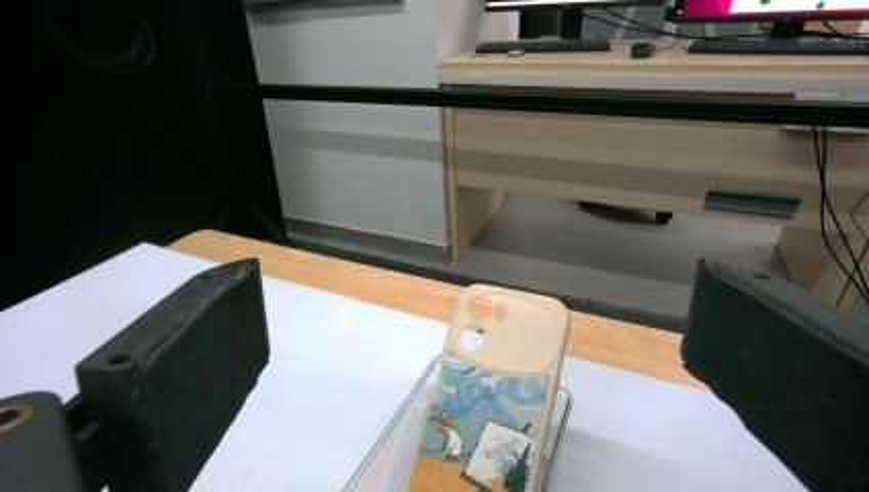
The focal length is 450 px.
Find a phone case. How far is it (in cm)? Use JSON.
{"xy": [497, 388], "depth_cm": 29.2}
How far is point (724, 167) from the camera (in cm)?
120.4
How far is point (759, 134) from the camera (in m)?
1.13
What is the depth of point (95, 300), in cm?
54.7
